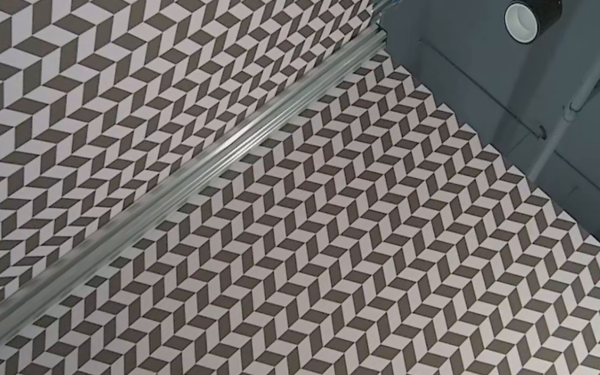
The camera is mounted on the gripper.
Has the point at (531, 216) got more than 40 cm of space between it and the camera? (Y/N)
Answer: Y.
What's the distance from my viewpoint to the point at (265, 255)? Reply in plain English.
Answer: 73.4 cm.
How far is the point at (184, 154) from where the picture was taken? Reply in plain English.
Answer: It's about 76.9 cm away.
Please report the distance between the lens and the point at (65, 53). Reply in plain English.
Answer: Approximately 54.1 cm.
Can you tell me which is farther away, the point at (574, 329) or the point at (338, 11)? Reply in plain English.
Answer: the point at (338, 11)
